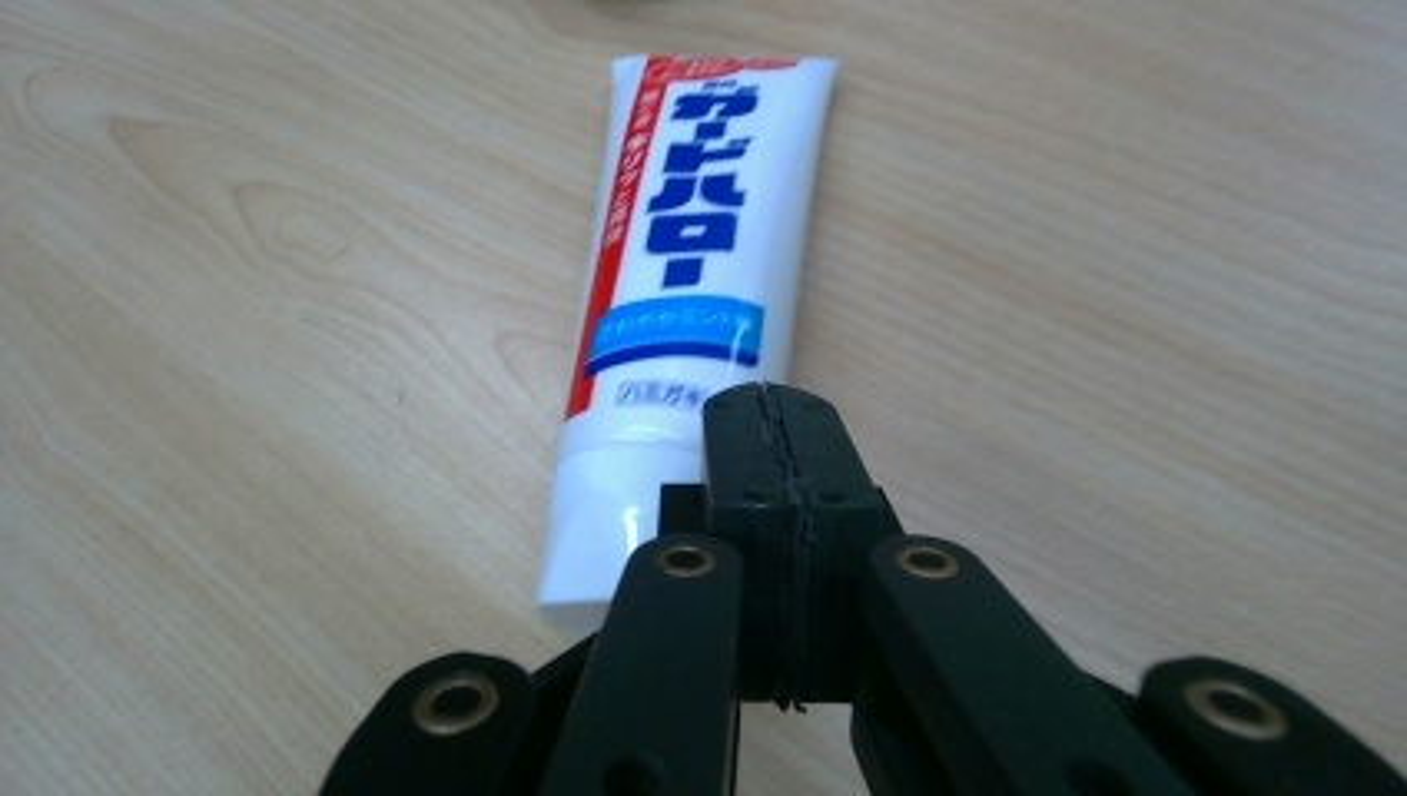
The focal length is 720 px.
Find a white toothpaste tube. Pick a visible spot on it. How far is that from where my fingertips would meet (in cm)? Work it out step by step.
Where the fingertips would meet: pixel (759, 439), depth ≈ 11.2 cm
White toothpaste tube: pixel (715, 117), depth ≈ 16.7 cm
Ahead = object depth − fingertip depth = 16.7 − 11.2 = 5.5 cm
Right of the fingertips ≈ -0.6 cm
Down from the fingertips ≈ -7.1 cm
Distance = √(ahead² + right² + down²) = √(5.5² + (-0.6)² + (-7.1)²) = 9.0 cm
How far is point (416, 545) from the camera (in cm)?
15.1
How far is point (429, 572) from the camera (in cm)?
14.8
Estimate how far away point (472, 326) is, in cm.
17.3
